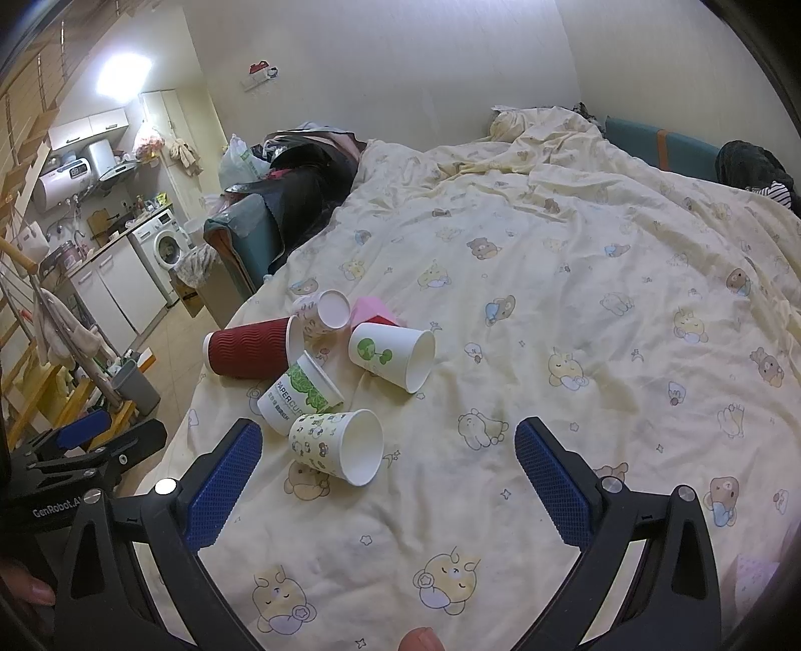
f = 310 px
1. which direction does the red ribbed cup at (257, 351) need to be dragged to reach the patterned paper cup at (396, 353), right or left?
right
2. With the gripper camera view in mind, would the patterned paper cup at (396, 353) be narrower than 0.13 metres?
yes
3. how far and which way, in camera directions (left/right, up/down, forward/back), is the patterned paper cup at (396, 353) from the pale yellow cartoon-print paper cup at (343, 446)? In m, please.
0.046 metres to the right, 0.074 metres up and 0.070 metres forward
